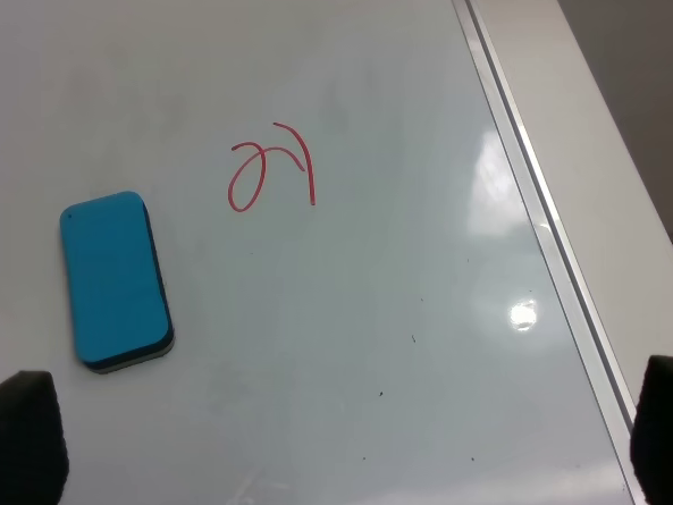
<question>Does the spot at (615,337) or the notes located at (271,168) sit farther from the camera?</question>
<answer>notes located at (271,168)</answer>
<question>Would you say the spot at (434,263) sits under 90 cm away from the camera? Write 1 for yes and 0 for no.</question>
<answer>1</answer>
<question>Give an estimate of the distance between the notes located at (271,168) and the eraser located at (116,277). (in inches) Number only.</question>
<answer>5.0</answer>
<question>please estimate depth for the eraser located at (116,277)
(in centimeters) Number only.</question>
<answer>39.7</answer>
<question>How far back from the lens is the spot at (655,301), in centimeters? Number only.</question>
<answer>38.7</answer>
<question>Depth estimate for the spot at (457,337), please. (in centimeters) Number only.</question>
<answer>37.9</answer>
